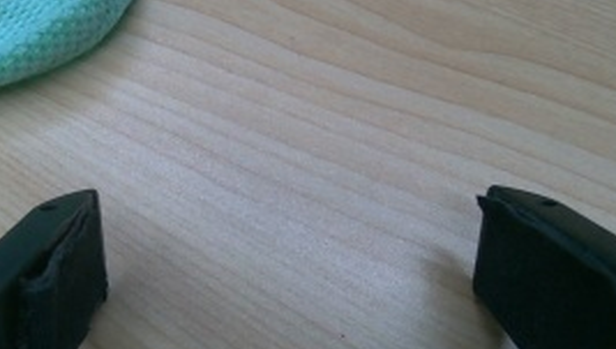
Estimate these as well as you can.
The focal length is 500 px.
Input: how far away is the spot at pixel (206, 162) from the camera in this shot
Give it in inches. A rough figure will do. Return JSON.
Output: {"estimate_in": 5}
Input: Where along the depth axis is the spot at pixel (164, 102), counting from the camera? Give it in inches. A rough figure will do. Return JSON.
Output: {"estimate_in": 5}
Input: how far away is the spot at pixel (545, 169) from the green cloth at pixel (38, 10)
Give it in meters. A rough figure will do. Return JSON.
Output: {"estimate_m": 0.13}
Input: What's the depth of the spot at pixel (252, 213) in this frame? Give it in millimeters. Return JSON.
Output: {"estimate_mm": 110}
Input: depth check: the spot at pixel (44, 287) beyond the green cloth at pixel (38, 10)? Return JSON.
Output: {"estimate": false}
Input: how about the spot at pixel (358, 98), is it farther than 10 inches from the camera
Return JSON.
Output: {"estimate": false}
